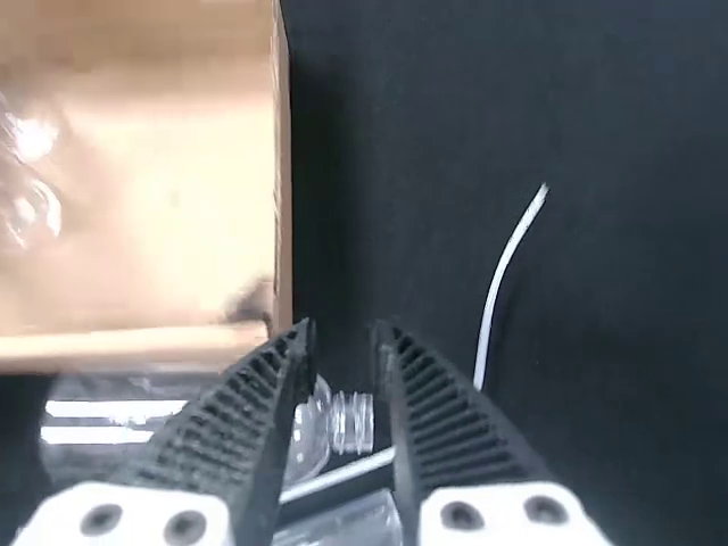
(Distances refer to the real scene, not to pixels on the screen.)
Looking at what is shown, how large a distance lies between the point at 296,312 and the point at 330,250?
0.031 m

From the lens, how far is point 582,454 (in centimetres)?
20.0

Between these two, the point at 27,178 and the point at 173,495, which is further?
the point at 27,178

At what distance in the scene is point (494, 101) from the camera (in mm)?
243

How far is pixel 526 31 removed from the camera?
25.3cm

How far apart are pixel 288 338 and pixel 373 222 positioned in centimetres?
11.2

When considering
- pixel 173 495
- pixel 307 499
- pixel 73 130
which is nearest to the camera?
pixel 173 495

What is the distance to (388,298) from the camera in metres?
0.218

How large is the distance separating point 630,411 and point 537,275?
63mm

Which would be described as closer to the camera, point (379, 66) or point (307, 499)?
point (307, 499)

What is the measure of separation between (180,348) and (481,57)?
192 millimetres

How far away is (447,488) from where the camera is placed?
0.272 feet

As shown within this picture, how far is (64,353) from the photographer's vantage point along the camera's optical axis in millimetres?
169

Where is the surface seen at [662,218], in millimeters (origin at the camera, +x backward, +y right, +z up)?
(-224, 132, 21)

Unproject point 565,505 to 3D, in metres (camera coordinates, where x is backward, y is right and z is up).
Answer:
(-0.076, 0.031, -0.035)

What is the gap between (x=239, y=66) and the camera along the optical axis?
0.821ft

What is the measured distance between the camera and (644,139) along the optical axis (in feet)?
0.770

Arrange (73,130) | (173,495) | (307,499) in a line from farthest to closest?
(73,130) → (307,499) → (173,495)

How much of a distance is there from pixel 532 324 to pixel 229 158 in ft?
0.499

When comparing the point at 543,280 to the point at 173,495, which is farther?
the point at 543,280

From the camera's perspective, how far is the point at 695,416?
7.96 inches

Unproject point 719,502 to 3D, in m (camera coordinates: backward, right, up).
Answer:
(-0.194, 0.137, -0.089)

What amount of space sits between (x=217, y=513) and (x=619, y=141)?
0.231m
